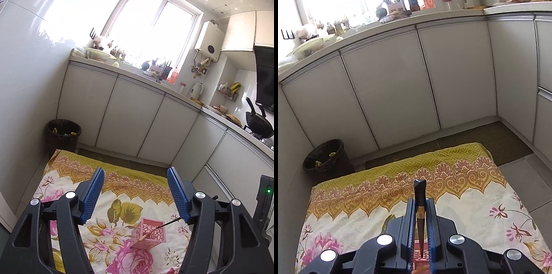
The estimated depth of the light stick seen at (x=419, y=269) from the camera is 23 cm.
The light stick seen at (x=419, y=269) and the spot at pixel (x=360, y=103) are 89 cm apart.
In this image, the depth of the spot at pixel (x=383, y=13) is roughly 120 cm.
From the viewpoint of this photo, the spot at pixel (x=510, y=124) is 101 cm away.
